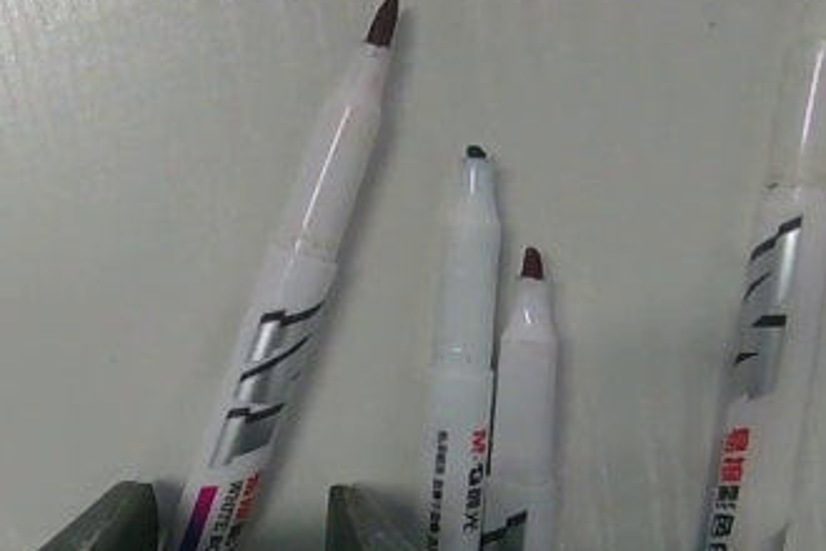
Fingertips: closer than 10 centimetres to the pen at column 757, row 447? (Y/N)

Y

